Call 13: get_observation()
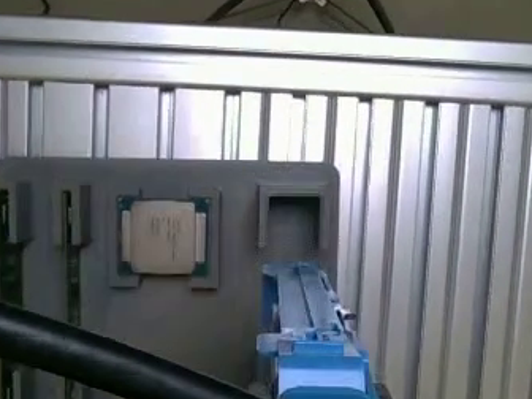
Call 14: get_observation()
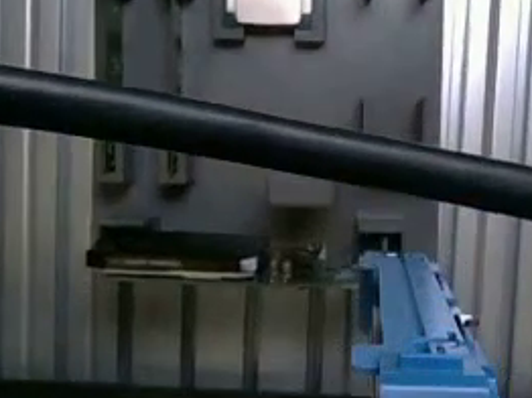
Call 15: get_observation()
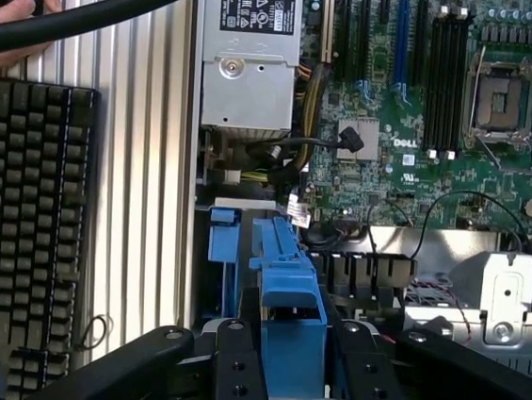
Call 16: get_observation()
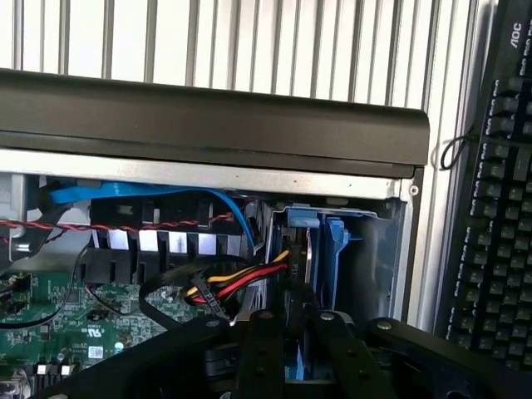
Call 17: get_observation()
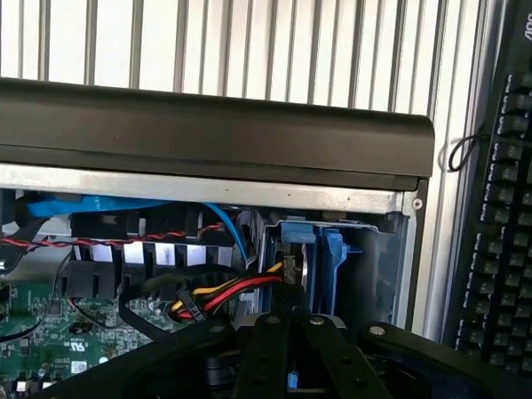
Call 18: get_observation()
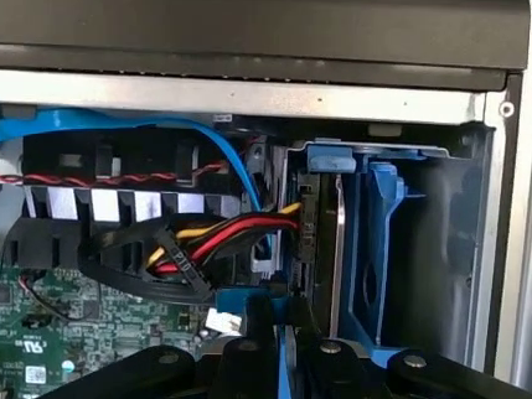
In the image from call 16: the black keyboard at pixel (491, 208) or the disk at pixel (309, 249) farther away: the black keyboard
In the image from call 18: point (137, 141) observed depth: 0.223m
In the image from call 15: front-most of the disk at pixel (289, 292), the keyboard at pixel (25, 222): the disk
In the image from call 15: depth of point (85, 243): 0.415m
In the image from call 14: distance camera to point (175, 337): 0.503m
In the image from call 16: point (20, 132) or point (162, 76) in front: point (20, 132)
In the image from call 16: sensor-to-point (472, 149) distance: 0.340m
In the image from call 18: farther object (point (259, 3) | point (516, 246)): point (516, 246)
